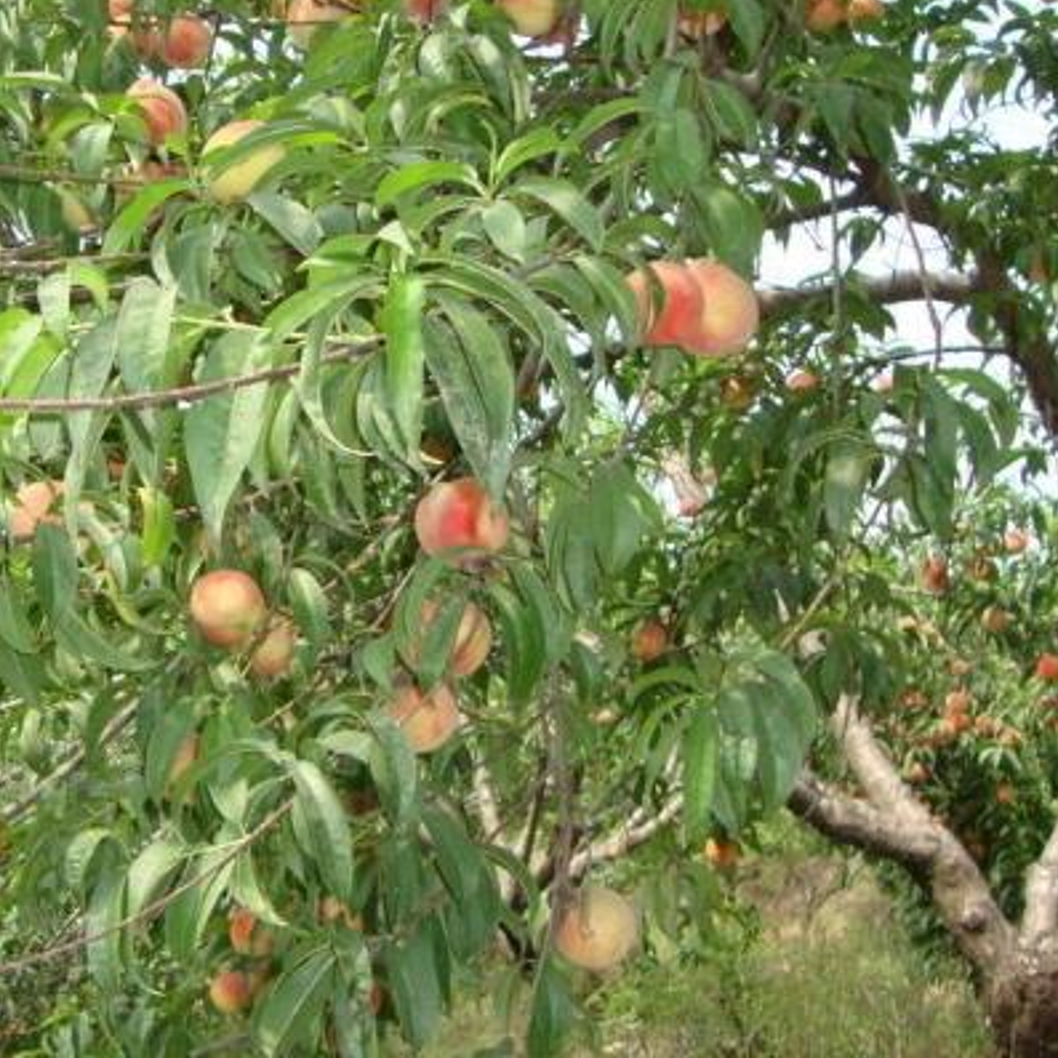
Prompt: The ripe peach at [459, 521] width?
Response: roughly 0.07 metres

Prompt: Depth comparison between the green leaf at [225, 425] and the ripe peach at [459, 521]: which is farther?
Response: the ripe peach

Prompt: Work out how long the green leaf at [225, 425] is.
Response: roughly 0.14 metres

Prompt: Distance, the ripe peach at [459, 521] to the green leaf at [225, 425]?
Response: roughly 0.45 metres

